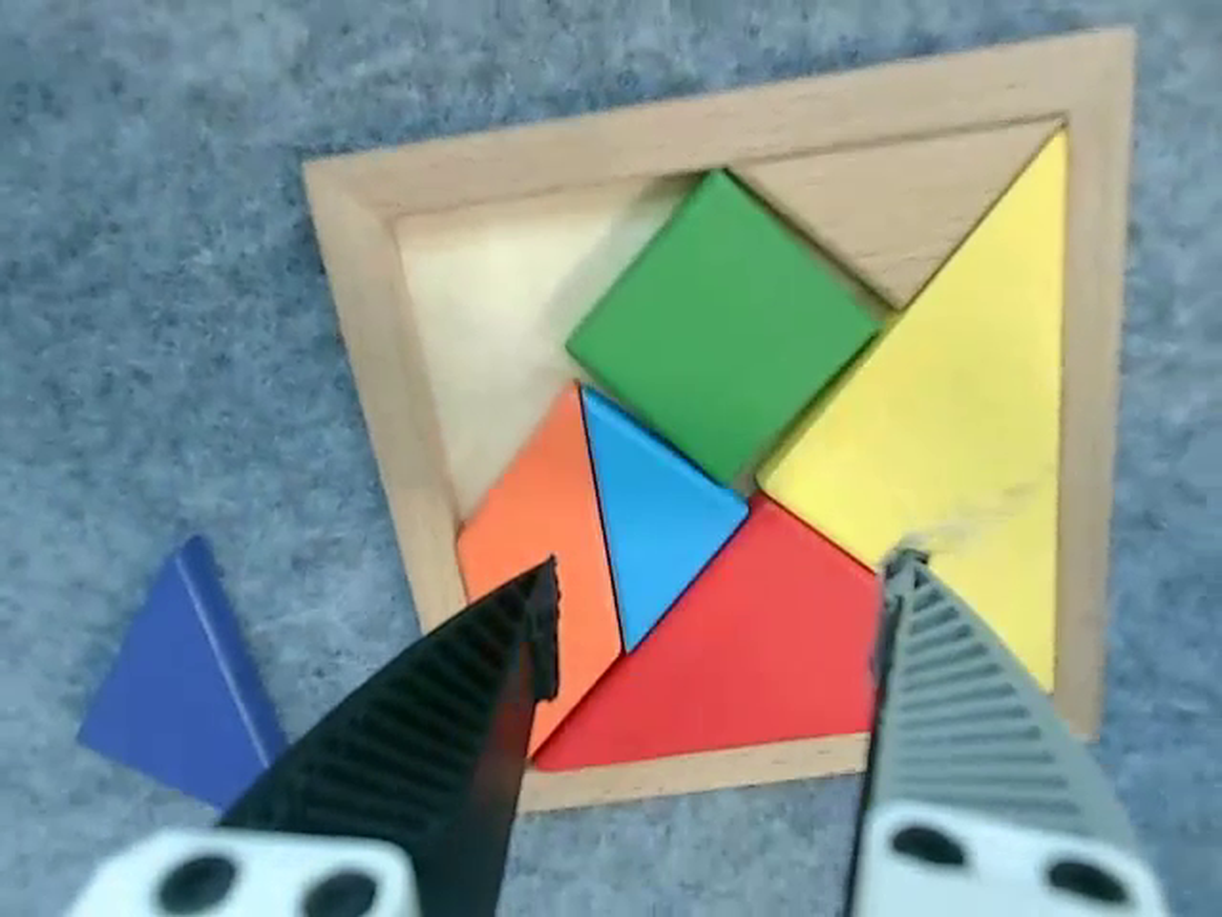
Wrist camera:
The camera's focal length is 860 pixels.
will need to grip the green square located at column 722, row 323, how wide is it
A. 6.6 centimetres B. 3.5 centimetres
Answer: B.
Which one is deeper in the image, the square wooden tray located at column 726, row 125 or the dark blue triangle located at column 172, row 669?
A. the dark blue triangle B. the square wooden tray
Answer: A.
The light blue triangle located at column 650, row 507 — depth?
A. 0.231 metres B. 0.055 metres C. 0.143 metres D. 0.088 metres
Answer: C.
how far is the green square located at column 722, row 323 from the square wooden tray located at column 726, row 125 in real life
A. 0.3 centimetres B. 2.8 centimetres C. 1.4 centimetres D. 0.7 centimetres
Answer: B.
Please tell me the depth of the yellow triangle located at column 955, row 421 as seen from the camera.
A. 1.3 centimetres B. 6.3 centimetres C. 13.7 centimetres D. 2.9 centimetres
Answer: C.
